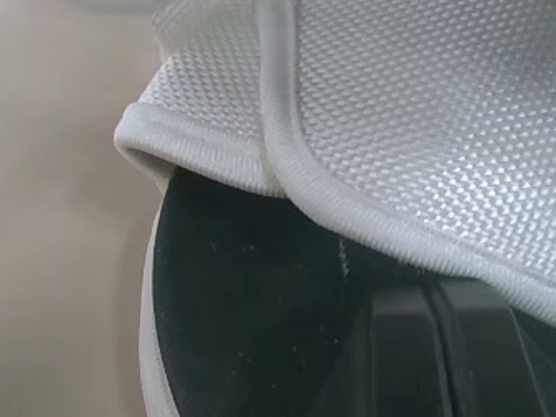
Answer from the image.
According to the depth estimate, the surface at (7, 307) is 0.121 meters from the camera.
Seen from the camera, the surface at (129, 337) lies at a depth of 0.115 meters.
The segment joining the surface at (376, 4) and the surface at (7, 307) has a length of 0.083 meters.
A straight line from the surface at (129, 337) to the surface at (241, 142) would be 0.039 meters long.
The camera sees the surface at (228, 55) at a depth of 0.119 meters.
